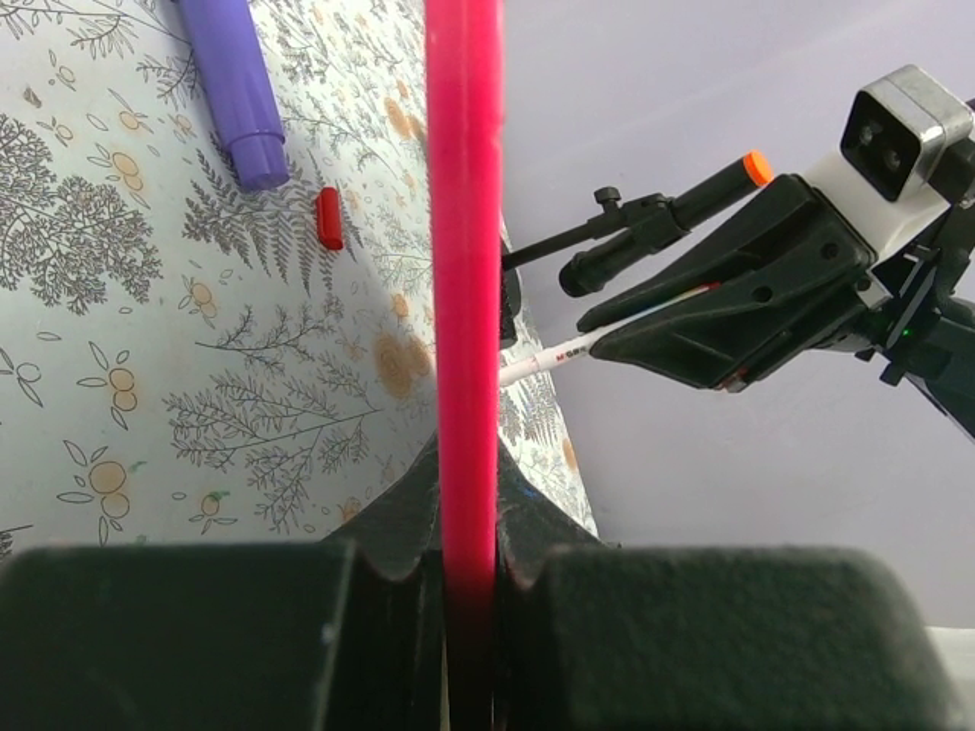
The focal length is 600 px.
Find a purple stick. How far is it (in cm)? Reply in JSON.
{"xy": [221, 31], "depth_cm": 29.3}
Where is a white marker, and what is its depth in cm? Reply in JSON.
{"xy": [573, 349], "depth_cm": 28.9}
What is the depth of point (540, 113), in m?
0.79
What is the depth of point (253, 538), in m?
0.25
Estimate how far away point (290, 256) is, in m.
0.33
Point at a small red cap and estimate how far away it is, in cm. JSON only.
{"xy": [326, 204], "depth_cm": 36.9}
